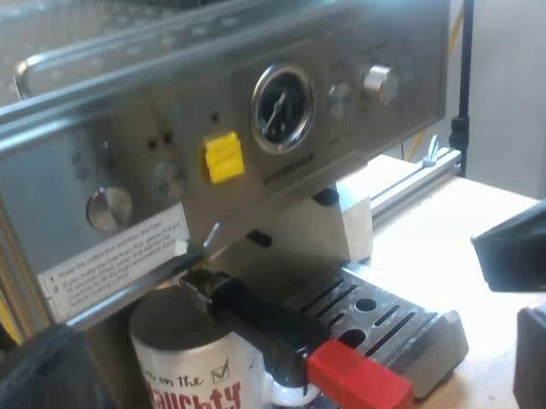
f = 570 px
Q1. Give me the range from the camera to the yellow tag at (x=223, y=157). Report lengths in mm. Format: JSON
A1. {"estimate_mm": 268}

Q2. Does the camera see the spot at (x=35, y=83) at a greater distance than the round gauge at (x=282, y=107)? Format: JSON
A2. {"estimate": false}

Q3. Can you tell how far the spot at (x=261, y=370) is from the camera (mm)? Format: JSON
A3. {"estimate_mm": 383}

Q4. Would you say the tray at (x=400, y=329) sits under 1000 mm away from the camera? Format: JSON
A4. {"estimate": true}

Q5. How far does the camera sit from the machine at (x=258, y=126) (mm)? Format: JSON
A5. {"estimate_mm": 282}

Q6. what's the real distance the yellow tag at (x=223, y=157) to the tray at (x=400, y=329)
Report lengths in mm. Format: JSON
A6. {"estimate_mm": 263}

